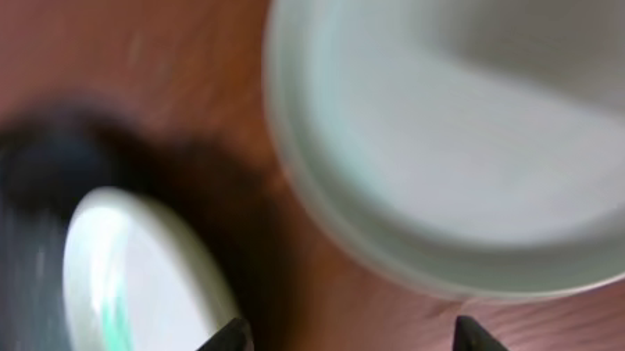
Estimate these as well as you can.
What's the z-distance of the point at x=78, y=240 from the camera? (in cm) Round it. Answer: 30 cm
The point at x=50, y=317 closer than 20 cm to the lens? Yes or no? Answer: No
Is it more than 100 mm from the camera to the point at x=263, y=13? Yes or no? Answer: Yes
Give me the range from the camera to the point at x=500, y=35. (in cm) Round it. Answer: 17 cm
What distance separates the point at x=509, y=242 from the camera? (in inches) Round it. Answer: 7 in
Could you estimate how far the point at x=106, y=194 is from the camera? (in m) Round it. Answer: 0.29 m
